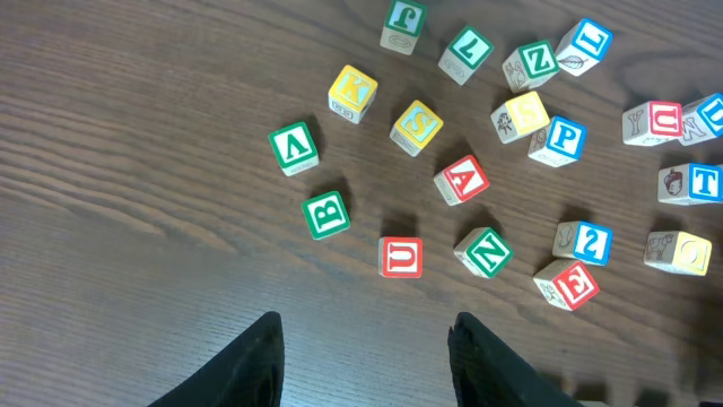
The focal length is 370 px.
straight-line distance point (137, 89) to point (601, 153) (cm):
41
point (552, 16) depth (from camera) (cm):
35
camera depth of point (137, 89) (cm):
31
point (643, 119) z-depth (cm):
31
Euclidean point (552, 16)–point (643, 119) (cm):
13
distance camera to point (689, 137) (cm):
33
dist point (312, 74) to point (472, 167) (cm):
16
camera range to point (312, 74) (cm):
32
